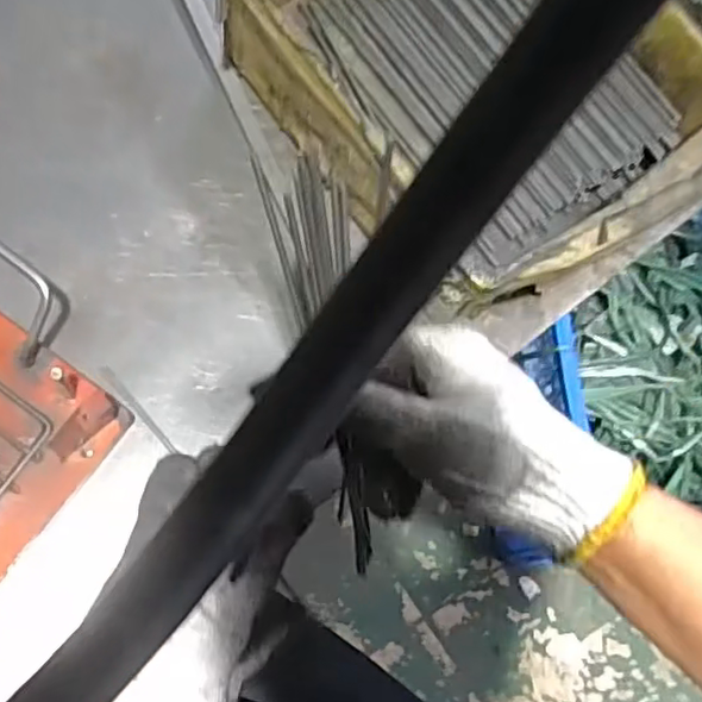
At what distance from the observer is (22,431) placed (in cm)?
39.1

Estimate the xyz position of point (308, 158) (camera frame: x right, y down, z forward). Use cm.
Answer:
(-3.0, -10.6, 47.9)

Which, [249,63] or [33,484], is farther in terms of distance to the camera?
[249,63]

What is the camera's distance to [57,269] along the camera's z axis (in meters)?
0.439

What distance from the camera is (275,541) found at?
0.395 m

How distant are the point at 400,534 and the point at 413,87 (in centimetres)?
73.9

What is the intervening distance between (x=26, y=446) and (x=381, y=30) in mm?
331

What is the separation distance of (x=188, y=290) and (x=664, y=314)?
3.065ft

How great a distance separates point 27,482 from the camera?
38.2 centimetres

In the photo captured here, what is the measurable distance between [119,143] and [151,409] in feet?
0.550

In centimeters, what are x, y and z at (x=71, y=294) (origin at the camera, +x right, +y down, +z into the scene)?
(-16.5, -3.2, 43.5)

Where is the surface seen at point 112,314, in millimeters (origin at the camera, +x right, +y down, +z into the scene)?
(-142, -20, 437)

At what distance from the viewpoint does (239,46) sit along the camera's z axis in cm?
49.1

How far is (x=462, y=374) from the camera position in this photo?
0.316 metres

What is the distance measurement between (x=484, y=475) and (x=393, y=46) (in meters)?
0.310

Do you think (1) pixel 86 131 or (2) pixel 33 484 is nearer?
(2) pixel 33 484

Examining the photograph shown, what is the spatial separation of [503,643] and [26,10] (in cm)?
96.2

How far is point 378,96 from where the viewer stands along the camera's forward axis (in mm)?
501

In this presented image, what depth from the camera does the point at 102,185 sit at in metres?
0.466

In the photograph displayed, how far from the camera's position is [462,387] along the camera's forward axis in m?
0.315
